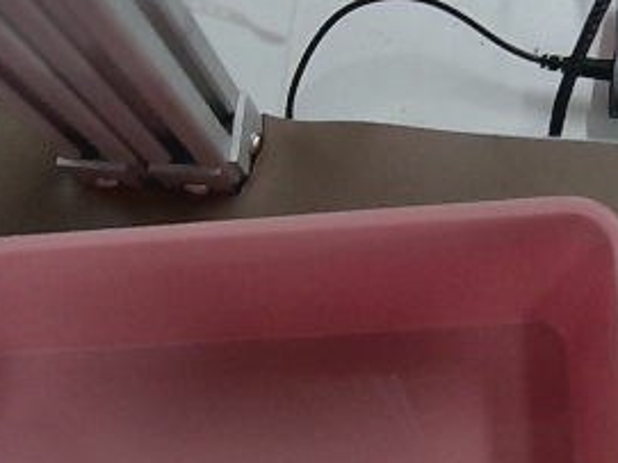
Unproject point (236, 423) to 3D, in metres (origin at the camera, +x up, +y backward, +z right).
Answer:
(-0.065, -0.361, -0.025)

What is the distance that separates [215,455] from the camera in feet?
1.177

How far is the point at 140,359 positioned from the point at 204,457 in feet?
0.137

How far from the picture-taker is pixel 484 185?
36.9 centimetres

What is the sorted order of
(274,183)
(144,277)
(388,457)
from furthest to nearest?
(274,183)
(388,457)
(144,277)

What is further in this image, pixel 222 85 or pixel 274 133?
pixel 274 133

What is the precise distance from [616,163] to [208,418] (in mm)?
167

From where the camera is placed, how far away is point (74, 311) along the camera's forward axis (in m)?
0.338

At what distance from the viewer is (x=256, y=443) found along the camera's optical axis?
35.7 cm

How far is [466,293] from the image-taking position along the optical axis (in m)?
0.321

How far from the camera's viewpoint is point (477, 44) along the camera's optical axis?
1.642 feet

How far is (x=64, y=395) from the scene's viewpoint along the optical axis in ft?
1.230

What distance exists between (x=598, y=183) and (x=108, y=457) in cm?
19.4

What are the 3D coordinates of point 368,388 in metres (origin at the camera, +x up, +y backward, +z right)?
(-0.053, -0.355, 0.020)

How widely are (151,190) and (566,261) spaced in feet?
0.537

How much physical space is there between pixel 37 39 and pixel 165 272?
0.235ft

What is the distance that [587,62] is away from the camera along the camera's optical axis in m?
0.459

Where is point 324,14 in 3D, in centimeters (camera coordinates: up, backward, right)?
(10.7, -52.2, 0.8)

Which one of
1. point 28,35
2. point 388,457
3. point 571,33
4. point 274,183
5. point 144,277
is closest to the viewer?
point 28,35

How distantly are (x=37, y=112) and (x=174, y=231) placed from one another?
85 mm

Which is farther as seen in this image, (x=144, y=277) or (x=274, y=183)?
(x=274, y=183)

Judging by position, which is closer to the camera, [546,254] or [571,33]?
[546,254]

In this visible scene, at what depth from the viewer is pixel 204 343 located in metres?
0.371
